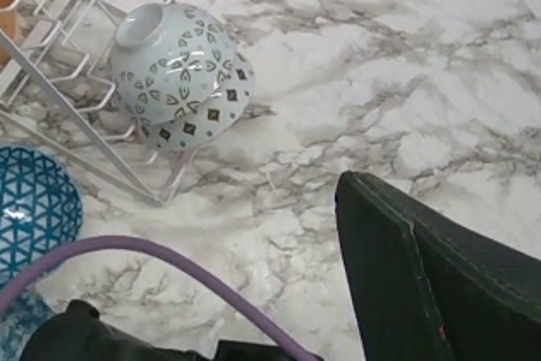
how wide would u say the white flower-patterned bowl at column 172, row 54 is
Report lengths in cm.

10 centimeters

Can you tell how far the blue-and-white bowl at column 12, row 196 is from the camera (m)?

0.57 meters

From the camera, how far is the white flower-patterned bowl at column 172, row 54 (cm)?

52 centimeters

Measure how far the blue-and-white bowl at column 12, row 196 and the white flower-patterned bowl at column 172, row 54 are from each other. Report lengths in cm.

19 centimeters

